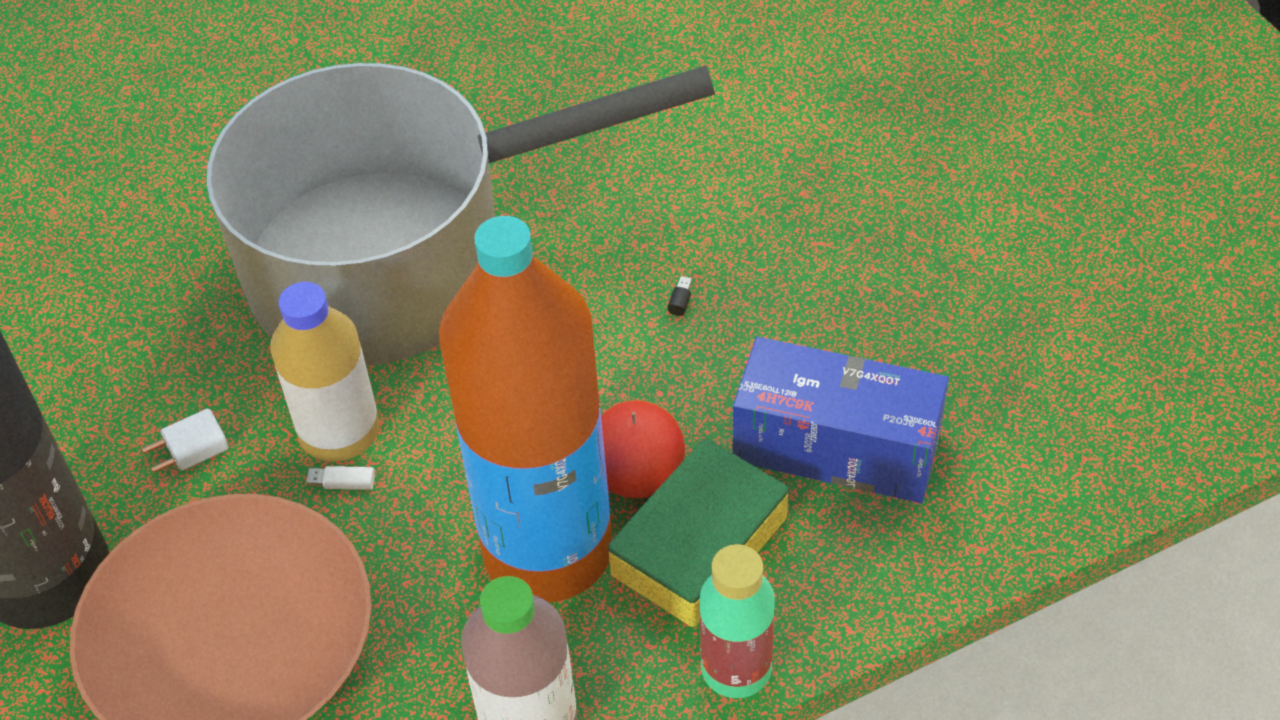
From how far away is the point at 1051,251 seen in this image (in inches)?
53.91

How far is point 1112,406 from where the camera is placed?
127.9 centimetres

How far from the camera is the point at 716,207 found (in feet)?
4.626

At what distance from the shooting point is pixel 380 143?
1416mm

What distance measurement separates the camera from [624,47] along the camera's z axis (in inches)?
60.10

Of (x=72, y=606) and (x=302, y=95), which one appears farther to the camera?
(x=302, y=95)

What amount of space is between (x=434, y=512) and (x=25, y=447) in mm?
281

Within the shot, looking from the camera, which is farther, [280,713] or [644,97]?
[644,97]

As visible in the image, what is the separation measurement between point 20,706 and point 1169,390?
805 millimetres

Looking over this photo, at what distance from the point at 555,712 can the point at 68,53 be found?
2.586ft

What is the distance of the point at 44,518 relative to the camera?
1129mm

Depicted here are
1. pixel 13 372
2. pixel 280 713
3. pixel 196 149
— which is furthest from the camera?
pixel 196 149

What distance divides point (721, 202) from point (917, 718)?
3.188 feet

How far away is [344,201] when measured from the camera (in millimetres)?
1423

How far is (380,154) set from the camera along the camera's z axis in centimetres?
142.6

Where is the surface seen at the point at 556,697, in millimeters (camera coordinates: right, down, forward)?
(-50, 200, 1080)

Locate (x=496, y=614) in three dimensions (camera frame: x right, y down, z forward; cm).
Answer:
(-8.1, 14.3, 102.4)

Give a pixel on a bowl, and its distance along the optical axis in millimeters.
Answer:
[222, 615], 1196 millimeters
